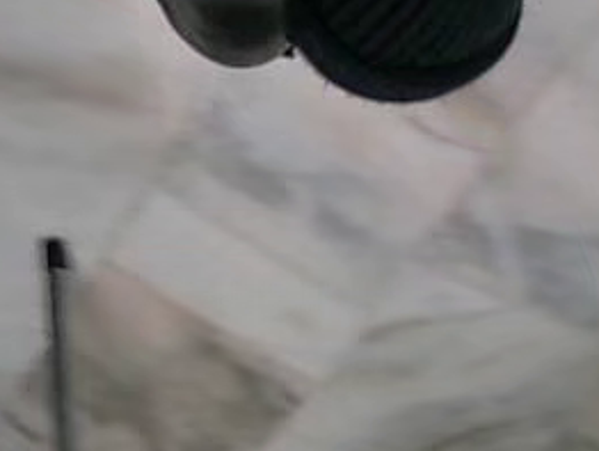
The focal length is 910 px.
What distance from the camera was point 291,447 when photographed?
3.744 feet

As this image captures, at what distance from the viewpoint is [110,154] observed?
861mm

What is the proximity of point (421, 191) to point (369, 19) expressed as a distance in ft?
2.731

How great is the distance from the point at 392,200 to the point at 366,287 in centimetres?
11.6

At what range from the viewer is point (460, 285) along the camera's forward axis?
981mm

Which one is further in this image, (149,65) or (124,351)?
(124,351)

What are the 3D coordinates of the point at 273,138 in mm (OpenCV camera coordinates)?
(-25, -82, 856)

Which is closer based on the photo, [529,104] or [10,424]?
[529,104]

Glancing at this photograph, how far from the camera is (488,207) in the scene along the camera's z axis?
91.6cm

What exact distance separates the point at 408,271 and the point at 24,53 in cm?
44.4

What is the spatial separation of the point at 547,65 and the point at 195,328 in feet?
1.511

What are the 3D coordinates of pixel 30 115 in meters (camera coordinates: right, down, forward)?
(-0.251, -0.102, 0.836)

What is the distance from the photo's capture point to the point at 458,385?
108.6cm

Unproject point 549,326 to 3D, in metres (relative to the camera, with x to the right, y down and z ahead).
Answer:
(0.277, 0.110, 1.031)

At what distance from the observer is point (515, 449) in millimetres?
1173

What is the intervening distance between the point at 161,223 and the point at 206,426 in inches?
12.21

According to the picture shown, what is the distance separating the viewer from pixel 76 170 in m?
0.870

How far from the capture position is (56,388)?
0.861 m

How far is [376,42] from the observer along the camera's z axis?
7.6 cm

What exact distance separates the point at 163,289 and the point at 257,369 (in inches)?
6.22
